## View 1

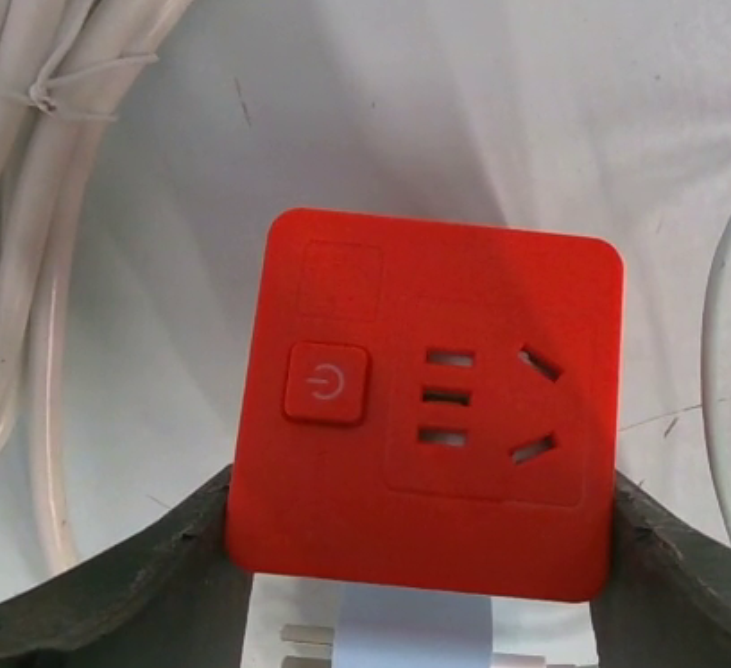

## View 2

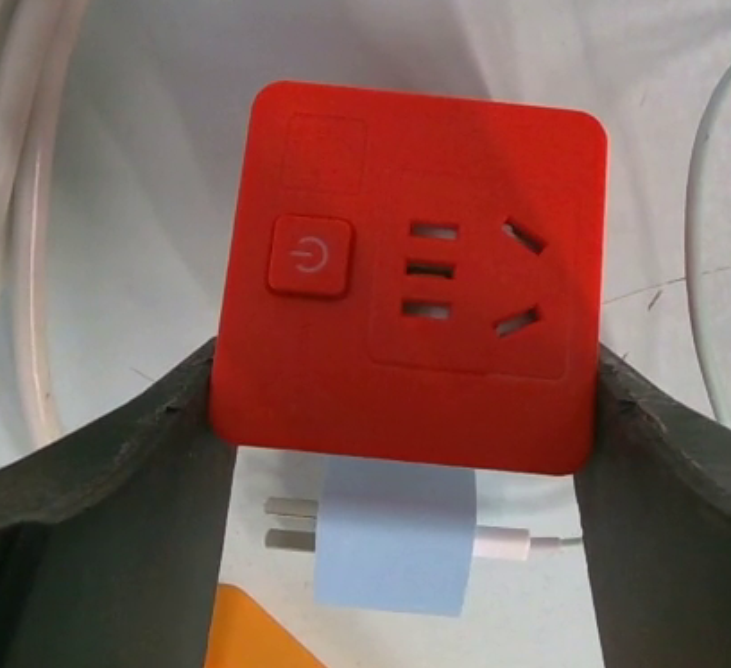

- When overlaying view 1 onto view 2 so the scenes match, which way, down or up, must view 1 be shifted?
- Up
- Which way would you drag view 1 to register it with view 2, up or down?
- Up
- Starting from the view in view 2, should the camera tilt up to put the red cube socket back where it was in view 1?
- Yes
